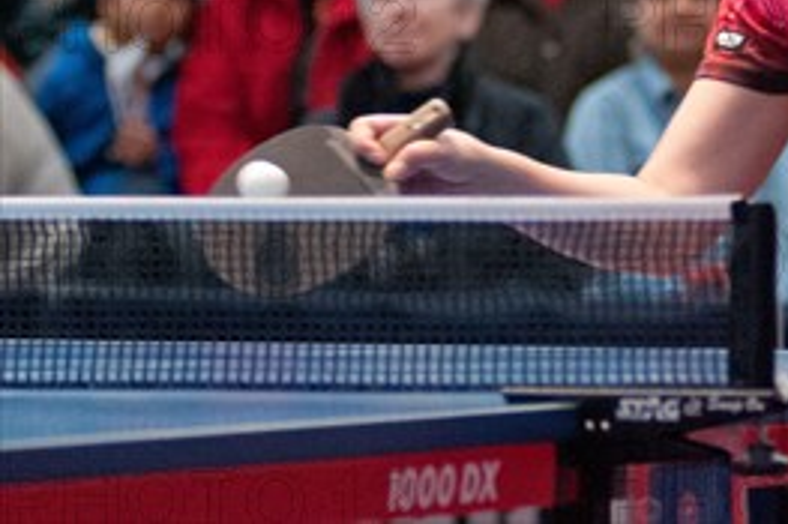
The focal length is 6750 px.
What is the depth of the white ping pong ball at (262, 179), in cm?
825.8
